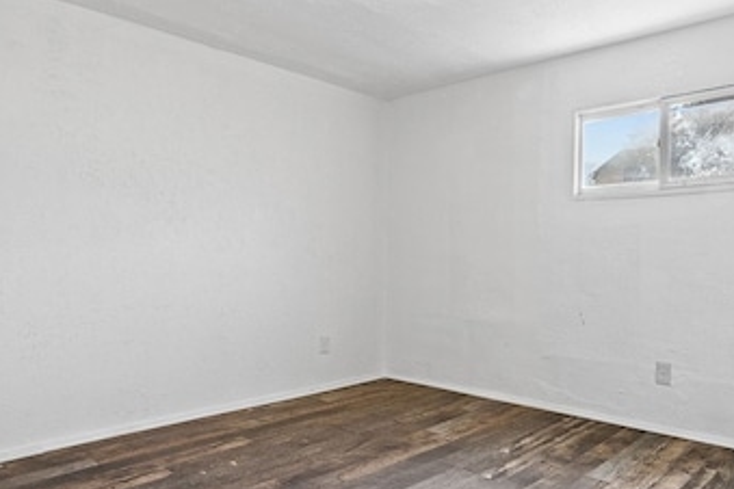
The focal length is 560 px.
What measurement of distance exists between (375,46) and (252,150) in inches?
44.3

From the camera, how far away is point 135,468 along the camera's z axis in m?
2.84

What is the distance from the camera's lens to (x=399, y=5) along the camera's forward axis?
3.13 metres

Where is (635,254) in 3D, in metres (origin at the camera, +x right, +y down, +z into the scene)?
(1.72, 0.07, 3.47)

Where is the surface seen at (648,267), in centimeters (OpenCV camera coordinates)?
(178, 15, 340)

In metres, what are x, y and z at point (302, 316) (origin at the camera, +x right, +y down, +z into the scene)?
(-0.48, 0.57, 4.40)

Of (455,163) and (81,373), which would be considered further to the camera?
(455,163)

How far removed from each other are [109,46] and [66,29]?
22cm

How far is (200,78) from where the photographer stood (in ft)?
12.5

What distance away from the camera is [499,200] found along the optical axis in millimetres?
4218

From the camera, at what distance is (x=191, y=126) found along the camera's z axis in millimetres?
3780

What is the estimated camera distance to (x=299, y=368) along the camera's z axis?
14.3 ft

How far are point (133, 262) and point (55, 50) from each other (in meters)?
1.22

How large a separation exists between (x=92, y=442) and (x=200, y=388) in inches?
28.0

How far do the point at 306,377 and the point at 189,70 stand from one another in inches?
92.1

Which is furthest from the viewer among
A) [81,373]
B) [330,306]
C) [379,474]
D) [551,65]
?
[330,306]

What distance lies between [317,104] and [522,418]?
280cm

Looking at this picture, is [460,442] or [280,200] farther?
[280,200]

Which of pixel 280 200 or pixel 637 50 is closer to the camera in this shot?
pixel 637 50

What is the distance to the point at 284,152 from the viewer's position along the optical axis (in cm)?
430

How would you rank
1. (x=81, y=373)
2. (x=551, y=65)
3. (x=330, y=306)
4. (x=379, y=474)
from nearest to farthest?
(x=379, y=474), (x=81, y=373), (x=551, y=65), (x=330, y=306)

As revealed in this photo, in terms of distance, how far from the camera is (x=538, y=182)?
157 inches

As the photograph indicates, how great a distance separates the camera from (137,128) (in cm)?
354
